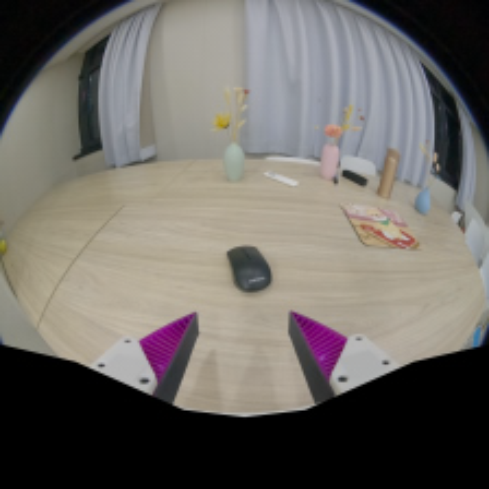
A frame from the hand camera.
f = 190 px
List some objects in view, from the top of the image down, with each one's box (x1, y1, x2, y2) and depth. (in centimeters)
1. yellow flower: [214, 114, 231, 131], 49.4 cm
2. pink flower: [325, 124, 343, 138], 54.9 cm
3. green vase: [223, 142, 244, 181], 56.9 cm
4. pink vase: [321, 144, 338, 181], 61.3 cm
5. brown cylinder: [378, 148, 399, 199], 50.5 cm
6. white chair: [341, 155, 378, 177], 111.2 cm
7. black case: [343, 170, 367, 186], 71.2 cm
8. colorful placemat: [341, 203, 419, 249], 44.4 cm
9. black computer mouse: [227, 247, 271, 293], 28.7 cm

